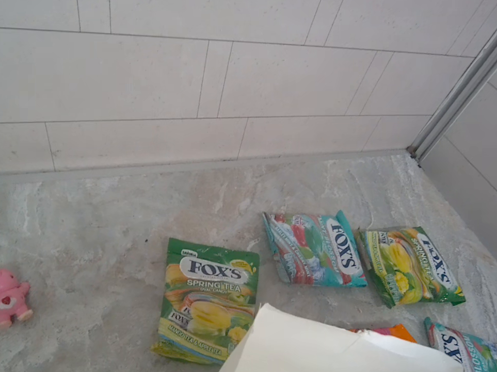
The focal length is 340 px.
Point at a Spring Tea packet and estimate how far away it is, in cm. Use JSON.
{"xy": [211, 275], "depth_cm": 48.1}
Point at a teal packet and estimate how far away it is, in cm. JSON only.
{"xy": [494, 370], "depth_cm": 47.0}
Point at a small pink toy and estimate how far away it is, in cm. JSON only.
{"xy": [5, 294], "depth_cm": 39.6}
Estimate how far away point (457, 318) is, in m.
0.547
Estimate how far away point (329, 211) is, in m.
0.628
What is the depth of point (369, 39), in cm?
57.7
